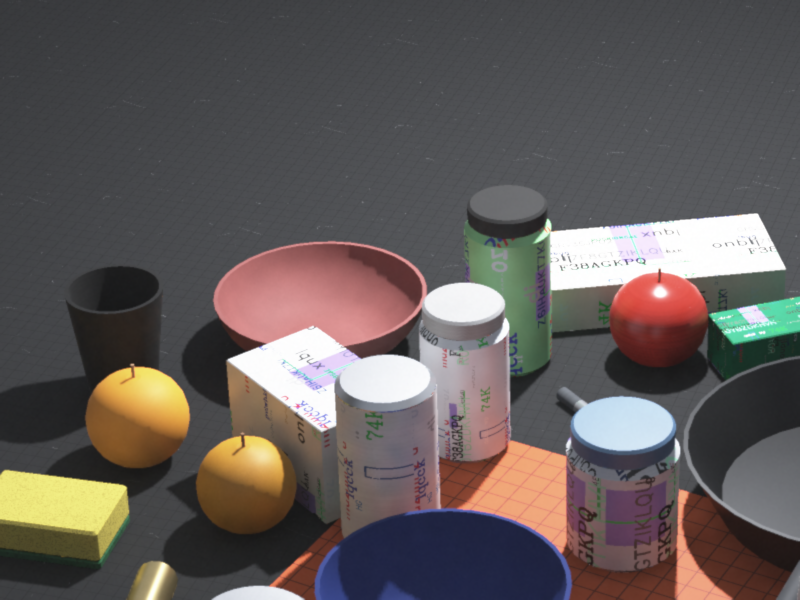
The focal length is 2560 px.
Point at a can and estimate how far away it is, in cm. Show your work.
Position in the image: (386, 439)
Edges: (383, 355), (392, 515)
Apparent size = √((392 − 383)² + (515 − 355)²) = 160 px
True size ≈ 10.4 cm
Distance from the camera = focal length × true size / apparent size = 2560 × 10.4 / 160 = 166.4 cm
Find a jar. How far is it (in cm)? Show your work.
Position in the image: (622, 484)
Edges: (622, 397), (622, 572)
Apparent size = 572 − 397 = 175 px
True size ≈ 11.3 cm
Distance from the camera = focal length × true size / apparent size = 2560 × 11.3 / 175 = 165.3 cm
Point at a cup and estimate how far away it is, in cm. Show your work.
Position in the image: (116, 319)
Edges: (75, 336), (161, 312)
Apparent size = √((161 − 75)² + (336 − 312)²) = 89 px
True size ≈ 6.4 cm
Distance from the camera = focal length × true size / apparent size = 2560 × 6.4 / 89 = 184.1 cm
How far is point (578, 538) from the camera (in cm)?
165.7
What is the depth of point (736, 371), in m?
1.845
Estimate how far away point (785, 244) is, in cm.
203.4
